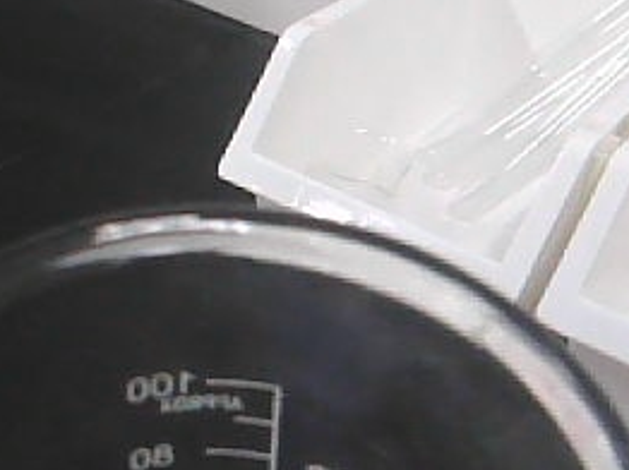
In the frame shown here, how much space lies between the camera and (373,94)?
24.88 inches

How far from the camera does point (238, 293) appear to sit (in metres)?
0.111

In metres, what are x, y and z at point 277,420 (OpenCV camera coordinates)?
(-0.004, 0.018, 0.115)

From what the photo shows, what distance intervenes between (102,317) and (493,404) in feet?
0.119

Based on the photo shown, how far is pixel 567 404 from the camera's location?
0.340ft

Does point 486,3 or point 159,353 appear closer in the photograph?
point 159,353

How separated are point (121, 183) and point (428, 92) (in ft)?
0.588

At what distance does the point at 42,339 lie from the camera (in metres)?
0.108

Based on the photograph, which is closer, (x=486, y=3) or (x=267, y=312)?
(x=267, y=312)

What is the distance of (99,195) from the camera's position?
63.6 cm

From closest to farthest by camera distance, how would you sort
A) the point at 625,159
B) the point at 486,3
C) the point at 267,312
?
the point at 267,312
the point at 625,159
the point at 486,3

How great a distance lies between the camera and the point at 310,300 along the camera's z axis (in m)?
0.111

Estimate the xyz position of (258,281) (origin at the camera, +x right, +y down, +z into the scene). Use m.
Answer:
(-0.005, 0.004, 0.111)

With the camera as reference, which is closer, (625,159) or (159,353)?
(159,353)

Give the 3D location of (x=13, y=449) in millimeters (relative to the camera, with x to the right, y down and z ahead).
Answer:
(-28, 20, 109)

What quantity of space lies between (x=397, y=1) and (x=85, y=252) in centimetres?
53.0

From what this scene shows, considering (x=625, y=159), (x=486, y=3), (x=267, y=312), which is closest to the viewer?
(x=267, y=312)

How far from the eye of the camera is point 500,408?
0.349ft

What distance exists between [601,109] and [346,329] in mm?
443

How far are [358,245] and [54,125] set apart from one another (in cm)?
60.2

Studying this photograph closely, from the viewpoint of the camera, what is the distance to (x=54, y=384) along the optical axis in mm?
110

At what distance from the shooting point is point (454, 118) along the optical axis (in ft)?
2.269

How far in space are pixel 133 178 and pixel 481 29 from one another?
8.47 inches
